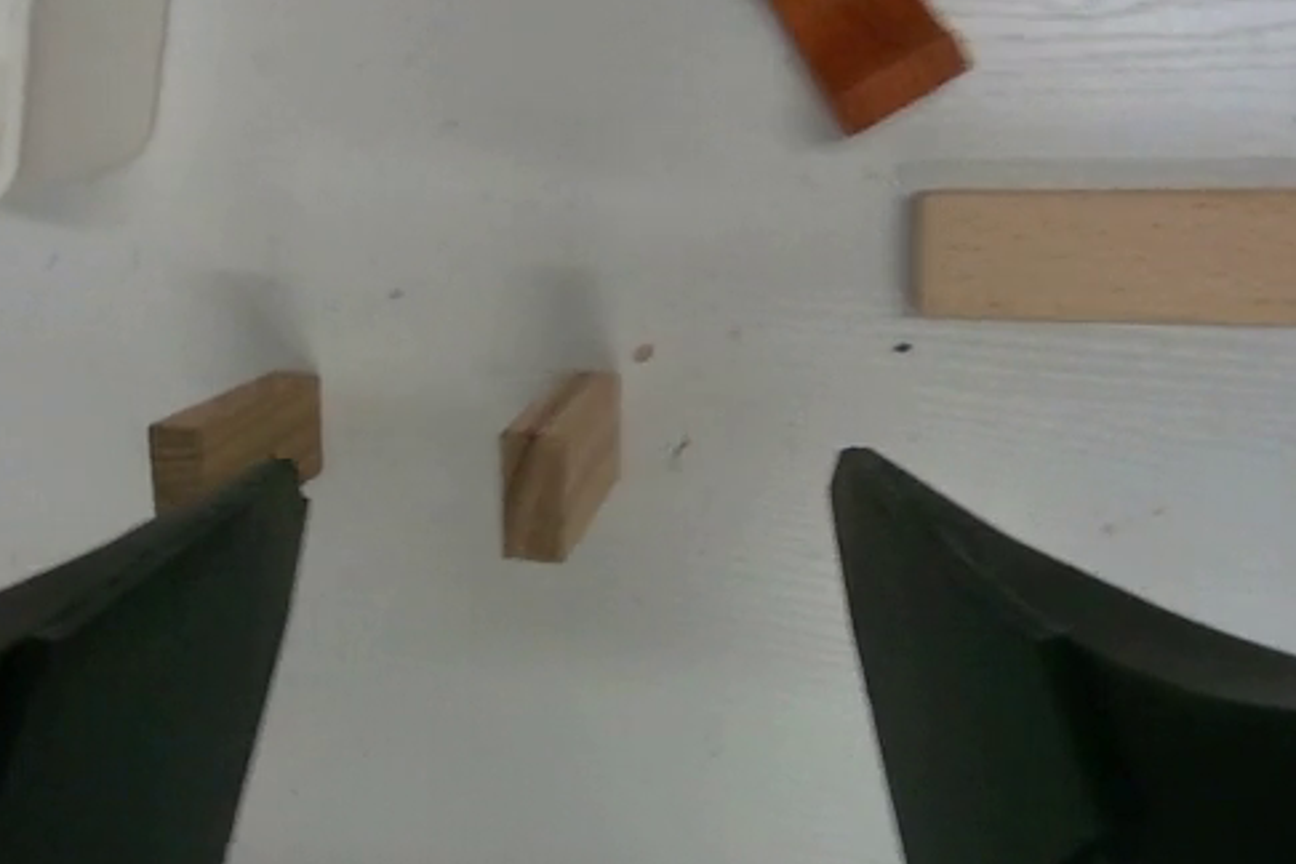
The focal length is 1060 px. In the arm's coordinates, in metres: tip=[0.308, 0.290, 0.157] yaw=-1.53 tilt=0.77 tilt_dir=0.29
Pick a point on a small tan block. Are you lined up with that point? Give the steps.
Small tan block: at (564, 438)
Where the gripper would land, going straight down: (700, 344)
Gap right in the picture ≈ -0.021 m
Gap up in the picture ≈ -0.013 m
Picture right, in the arm's axes = (cos(yaw), sin(yaw)) = (cos(-1.53), sin(-1.53)) = (0.041, -0.999)
Picture up, in the arm's axes = (-sin(yaw), cos(yaw)) = (0.999, 0.041)
Move = gap right × picture right + gap up × picture up = -0.021 × (0.041, -0.999) + (-0.013) × (0.999, 0.041) = (-0.014, 0.020) m
Target = tip + move = (0.308, 0.290) + (-0.014, 0.020) = (0.294, 0.310) m
Distance to move = √((-0.014)² + 0.020²) = 0.024 m
Lined up (within 0.02 m)? 0.024 ≥ 0.02, so no
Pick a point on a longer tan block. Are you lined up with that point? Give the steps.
Longer tan block: at (1228, 257)
Where the gripper would land, going straight down: (700, 344)
Gap right in the picture ≈ 0.120 m
Gap up in the picture ≈ 0.023 m
Picture right, in the arm's axes = (cos(yaw), sin(yaw)) = (cos(-1.53), sin(-1.53)) = (0.041, -0.999)
Picture up, in the arm's axes = (-sin(yaw), cos(yaw)) = (0.999, 0.041)
Move = gap right × picture right + gap up × picture up = 0.120 × (0.041, -0.999) + 0.023 × (0.999, 0.041) = (0.028, -0.119) m
Target = tip + move = (0.308, 0.290) + (0.028, -0.119) = (0.336, 0.171) m
Distance to move = √(0.028² + (-0.119)²) = 0.122 m
Lined up (within 0.02 m)? 0.122 ≥ 0.02, so no
